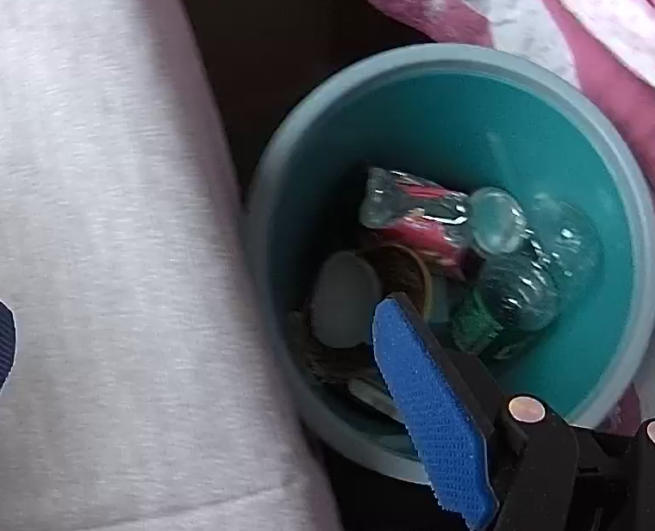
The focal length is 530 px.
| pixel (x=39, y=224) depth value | 0.20 metres |
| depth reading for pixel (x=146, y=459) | 0.18 metres |
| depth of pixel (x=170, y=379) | 0.19 metres |
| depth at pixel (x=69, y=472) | 0.18 metres |
